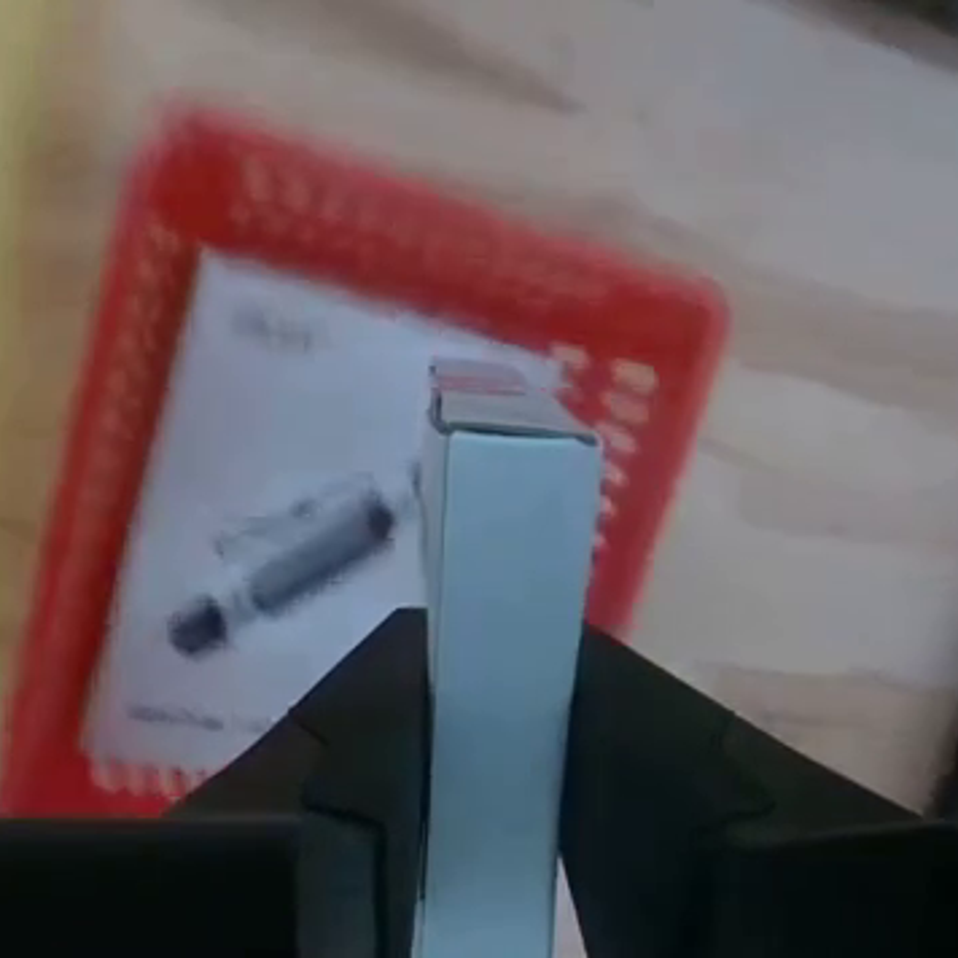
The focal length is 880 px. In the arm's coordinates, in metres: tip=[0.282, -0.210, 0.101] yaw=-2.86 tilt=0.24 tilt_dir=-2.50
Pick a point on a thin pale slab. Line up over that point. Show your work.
Thin pale slab: pixel (507, 582)
Going straight down, the gripper lands at: (368, 479)
Gap right in the picture ≈ -0.006 m (measured parallel to the ground, though from here the point appears right of the landing spot)
Gap up in the picture ≈ 0.018 m (measured parallel to the ground, though from here the point appears below the landing spot)
Picture right, in the arm's axes = (cos(yaw), sin(yaw)) = (cos(-2.86), sin(-2.86)) = (-0.961, -0.278)
Picture up, in the arm's axes = (-sin(yaw), cos(yaw)) = (0.278, -0.961)
Move = gap right · picture right + gap up · picture up = -0.006 · (-0.961, -0.278) + 0.018 · (0.278, -0.961) = (0.011, -0.016) m
Target = tip + move = (0.282, -0.210) + (0.011, -0.016) = (0.293, -0.226) m
Distance to move = √(0.011² + (-0.016)²) = 0.019 m
Already lined up (within 0.02 m)? 0.019 < 0.02, so yes
